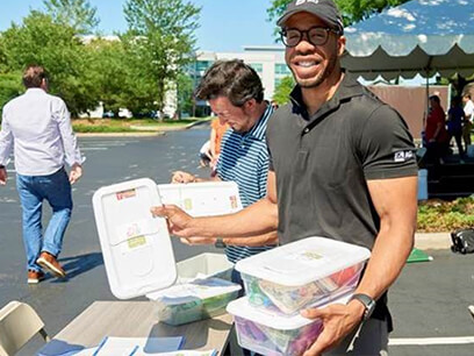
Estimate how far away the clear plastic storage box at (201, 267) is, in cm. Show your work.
Opposite edges: (177, 267), (232, 265)
Physical size ≈ 29.7 cm
Size in the image = √((232 - 177)² + (267 - 265)²) = 55 px
Focal length ≈ 570 px
Distance = focal length · physical size / size in the image = 570 · 29.7 / 55 = 307.8 cm
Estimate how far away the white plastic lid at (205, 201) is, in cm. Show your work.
Opposite edges: (161, 201), (240, 197)
Physical size ≈ 37.0 cm
Size in the image = √((240 - 161)² + (201 - 197)²) = 79 px
Distance = focal length · physical size / size in the image = 570 · 37.0 / 79 = 267.0 cm
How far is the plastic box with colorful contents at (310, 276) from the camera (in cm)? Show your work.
Opposite edges: (245, 296), (369, 250)
Physical size ≈ 37.4 cm
Size in the image = √((369 - 245)² + (296 - 250)²) = 132 px
Distance = focal length · physical size / size in the image = 570 · 37.4 / 132 = 161.5 cm
